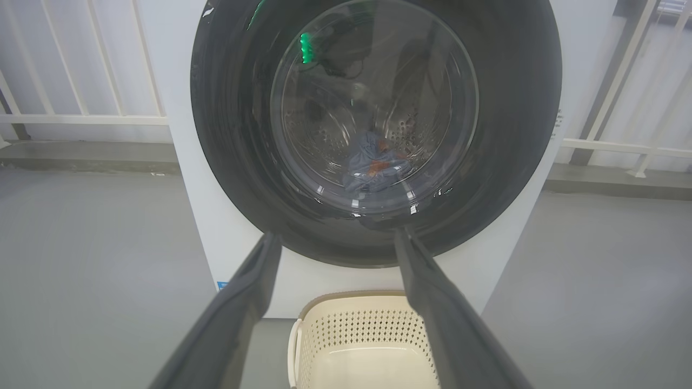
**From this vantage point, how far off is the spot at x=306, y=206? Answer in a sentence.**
Measured from the camera, the spot at x=306, y=206 is 0.438m away.

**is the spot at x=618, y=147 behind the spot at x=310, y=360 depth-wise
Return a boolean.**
True

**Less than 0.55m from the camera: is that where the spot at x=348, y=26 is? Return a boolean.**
True

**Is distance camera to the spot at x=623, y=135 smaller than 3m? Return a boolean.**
True

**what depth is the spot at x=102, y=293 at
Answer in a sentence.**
The z-distance from the camera to the spot at x=102, y=293 is 0.661m.

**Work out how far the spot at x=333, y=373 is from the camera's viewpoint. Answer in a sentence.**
In this image, the depth of the spot at x=333, y=373 is roughly 0.533m.

